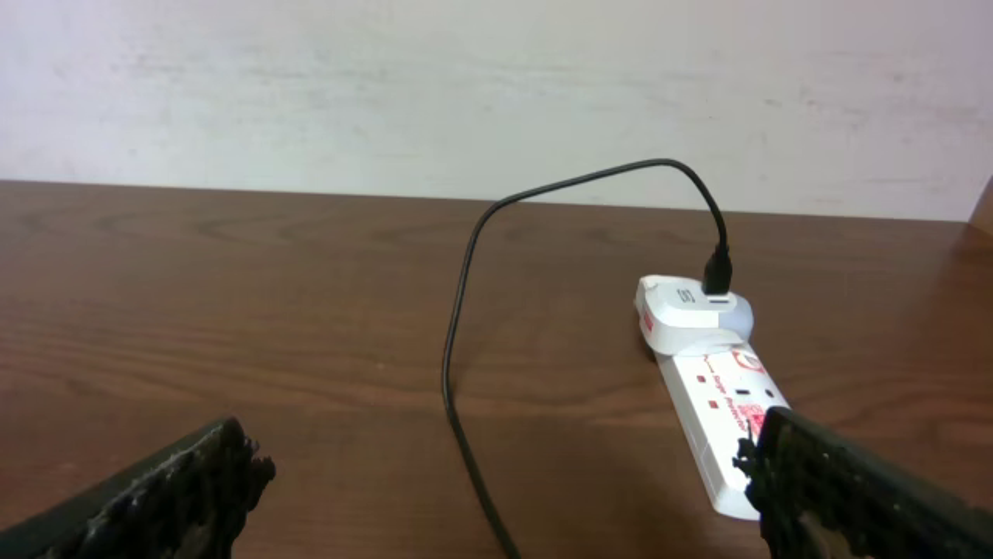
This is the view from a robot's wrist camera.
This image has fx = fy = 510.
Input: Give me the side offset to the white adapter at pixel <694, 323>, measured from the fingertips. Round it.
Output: My estimate is 13 centimeters to the right.
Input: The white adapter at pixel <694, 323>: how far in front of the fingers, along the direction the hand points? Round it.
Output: 22 centimeters or so.
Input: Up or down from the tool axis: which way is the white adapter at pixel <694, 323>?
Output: Move down.
